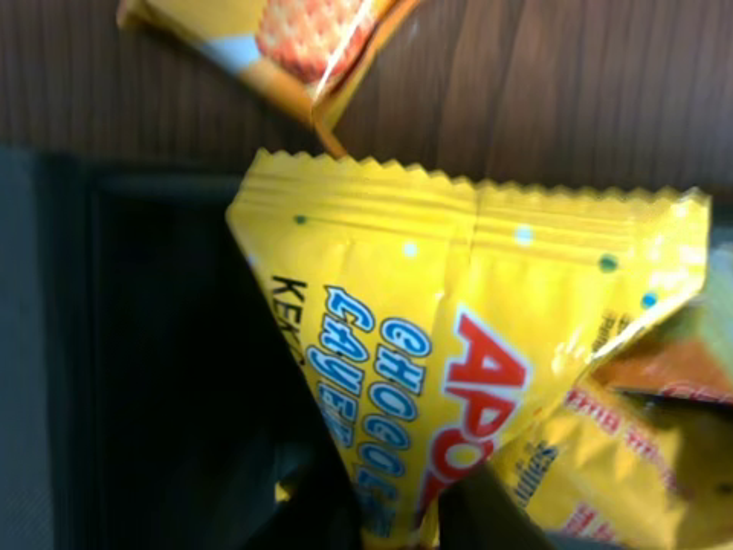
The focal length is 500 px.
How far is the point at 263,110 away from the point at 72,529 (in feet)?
0.370

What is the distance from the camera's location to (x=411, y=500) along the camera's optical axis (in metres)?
0.070

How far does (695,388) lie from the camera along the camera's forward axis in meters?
0.101

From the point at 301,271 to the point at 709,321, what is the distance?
0.278 feet

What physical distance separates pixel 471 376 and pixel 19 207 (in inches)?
2.51

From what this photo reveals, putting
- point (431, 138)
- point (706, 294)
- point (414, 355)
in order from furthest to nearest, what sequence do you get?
point (431, 138) → point (706, 294) → point (414, 355)

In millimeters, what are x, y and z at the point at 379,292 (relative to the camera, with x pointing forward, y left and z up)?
(62, -2, -2)

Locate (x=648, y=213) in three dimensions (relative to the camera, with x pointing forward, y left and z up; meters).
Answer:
(0.058, -0.034, 0.008)

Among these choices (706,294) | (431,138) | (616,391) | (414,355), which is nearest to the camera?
(414,355)

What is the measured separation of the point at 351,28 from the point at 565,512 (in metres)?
0.124

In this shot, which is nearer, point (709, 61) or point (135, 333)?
point (135, 333)

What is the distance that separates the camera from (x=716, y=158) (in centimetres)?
12.8

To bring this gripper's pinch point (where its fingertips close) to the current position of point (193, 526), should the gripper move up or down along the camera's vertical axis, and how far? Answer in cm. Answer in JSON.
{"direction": "down", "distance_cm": 1.7}

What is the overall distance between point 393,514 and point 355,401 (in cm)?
1.9

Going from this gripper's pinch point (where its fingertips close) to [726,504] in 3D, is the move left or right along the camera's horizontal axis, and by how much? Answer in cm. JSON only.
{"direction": "right", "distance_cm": 7.6}

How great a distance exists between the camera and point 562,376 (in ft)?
0.195

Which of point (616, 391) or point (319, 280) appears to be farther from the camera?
point (616, 391)

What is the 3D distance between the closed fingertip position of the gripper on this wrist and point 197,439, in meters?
0.040

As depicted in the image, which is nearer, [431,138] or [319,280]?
[319,280]

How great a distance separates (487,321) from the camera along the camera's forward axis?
0.196 ft

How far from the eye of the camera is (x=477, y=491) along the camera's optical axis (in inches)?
2.61

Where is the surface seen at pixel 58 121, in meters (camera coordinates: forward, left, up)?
(0.161, 0.096, 0.048)

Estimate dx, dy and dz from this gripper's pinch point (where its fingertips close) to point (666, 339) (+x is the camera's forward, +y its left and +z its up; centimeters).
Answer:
(0.7, -5.9, 2.0)

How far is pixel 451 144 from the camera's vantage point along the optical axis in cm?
14.0

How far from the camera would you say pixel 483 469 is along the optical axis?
0.072m

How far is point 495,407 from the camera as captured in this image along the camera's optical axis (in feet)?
0.204

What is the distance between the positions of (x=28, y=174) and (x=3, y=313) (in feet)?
0.068
